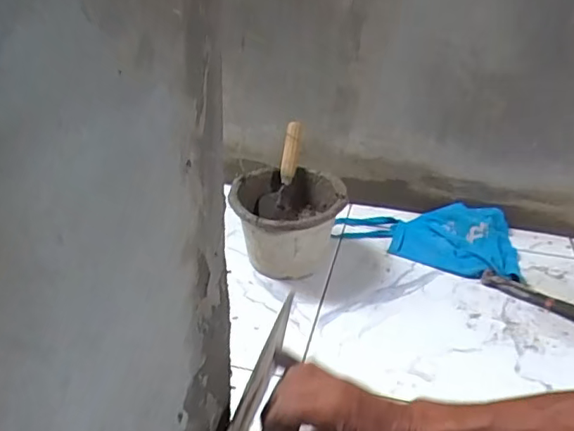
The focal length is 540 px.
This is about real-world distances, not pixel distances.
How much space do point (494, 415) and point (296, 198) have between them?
2.435 feet

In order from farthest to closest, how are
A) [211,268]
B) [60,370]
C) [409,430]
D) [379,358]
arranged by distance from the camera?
[379,358], [409,430], [211,268], [60,370]

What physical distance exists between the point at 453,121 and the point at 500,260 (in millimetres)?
372

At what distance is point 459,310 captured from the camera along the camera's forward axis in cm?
98.1

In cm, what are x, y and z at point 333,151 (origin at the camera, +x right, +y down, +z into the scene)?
(11.0, -15.1, 127.4)

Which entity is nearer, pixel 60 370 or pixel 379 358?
pixel 60 370

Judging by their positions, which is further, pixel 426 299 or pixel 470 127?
pixel 470 127

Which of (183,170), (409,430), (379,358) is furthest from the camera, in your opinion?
(379,358)

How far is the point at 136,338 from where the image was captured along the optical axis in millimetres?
257

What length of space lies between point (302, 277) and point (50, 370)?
858mm

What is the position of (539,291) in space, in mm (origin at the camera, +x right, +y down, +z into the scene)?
(487, 147, 1036)

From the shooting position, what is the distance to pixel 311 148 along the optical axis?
1.272 m

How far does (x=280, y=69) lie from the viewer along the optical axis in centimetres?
121.6

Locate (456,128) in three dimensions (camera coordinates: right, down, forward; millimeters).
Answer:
(411, -210, 1297)

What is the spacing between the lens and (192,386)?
1.127 feet

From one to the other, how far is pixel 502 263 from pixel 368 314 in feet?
1.067

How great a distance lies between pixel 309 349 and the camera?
868 mm

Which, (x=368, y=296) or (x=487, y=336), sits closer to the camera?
(x=487, y=336)

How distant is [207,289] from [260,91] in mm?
963

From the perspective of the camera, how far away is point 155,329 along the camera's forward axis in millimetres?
277

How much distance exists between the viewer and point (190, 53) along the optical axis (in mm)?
269

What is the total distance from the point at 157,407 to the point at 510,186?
1.148m

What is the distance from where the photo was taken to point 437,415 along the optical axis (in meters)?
0.439
